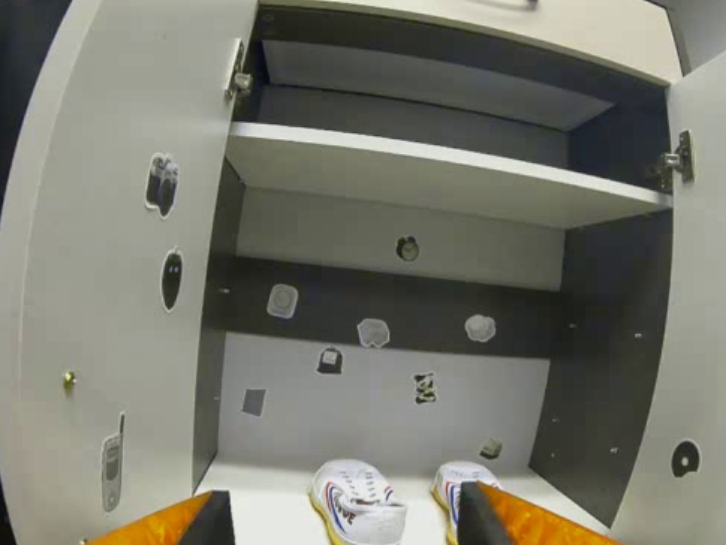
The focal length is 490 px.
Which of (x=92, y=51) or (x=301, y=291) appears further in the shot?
(x=301, y=291)

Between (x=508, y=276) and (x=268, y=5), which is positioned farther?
(x=508, y=276)

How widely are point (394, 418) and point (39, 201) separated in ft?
2.139

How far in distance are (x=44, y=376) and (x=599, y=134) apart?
0.753 meters

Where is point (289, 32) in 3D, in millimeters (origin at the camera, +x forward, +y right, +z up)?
(502, -85, 327)

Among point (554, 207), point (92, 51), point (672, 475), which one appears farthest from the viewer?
point (554, 207)

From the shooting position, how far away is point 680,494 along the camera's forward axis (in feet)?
1.159

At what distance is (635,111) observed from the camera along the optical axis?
1.811 feet

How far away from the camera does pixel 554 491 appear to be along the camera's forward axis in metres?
0.598

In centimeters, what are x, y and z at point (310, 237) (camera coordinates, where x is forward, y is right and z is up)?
(70.2, -7.7, 5.9)

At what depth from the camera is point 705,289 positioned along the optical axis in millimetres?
395

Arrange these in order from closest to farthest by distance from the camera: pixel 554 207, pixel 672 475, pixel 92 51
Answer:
pixel 92 51
pixel 672 475
pixel 554 207

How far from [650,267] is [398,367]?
1.297ft

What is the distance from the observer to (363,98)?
2.353 feet

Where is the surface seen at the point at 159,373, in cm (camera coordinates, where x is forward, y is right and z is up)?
(30.0, -13.9, -7.9)

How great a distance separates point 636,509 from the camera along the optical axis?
16.18 inches

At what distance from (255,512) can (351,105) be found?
0.668 m

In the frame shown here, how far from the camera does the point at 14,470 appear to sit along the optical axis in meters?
0.132

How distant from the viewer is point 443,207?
2.249 ft

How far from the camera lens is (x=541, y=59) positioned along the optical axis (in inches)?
19.46

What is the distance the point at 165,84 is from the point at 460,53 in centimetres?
39.9

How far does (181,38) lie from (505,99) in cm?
54.1
